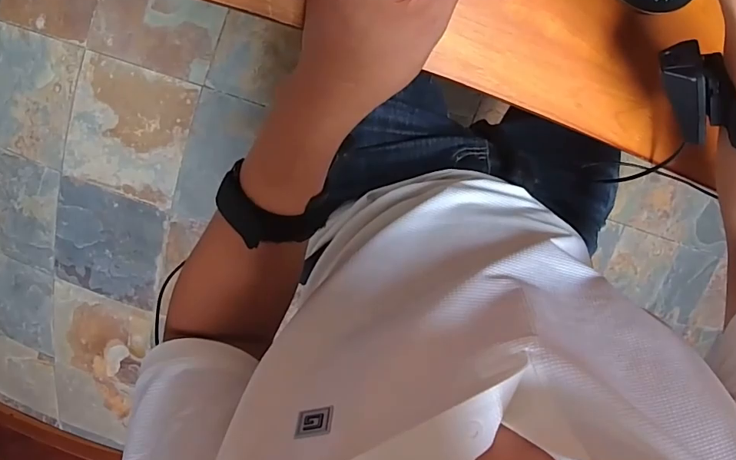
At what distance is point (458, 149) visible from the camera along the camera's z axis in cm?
49.6

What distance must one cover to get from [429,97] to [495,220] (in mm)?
220

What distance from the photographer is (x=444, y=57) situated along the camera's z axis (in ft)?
0.893

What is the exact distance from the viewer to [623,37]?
27.8cm

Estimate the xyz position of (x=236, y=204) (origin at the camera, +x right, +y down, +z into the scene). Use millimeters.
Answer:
(-79, -14, 276)

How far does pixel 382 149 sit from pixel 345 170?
45 mm

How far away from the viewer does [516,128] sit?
1.781 ft

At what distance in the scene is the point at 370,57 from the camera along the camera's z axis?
210 millimetres

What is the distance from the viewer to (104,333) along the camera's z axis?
1205mm

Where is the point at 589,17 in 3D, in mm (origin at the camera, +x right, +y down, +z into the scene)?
(151, -142, 270)

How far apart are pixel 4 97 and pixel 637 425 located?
4.383 feet

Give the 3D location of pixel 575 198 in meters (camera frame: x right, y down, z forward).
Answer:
(0.246, -0.033, 0.523)

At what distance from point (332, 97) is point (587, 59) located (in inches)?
7.28

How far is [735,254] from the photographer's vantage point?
277 mm

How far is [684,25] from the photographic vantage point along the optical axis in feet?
0.893

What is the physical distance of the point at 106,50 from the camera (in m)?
0.896
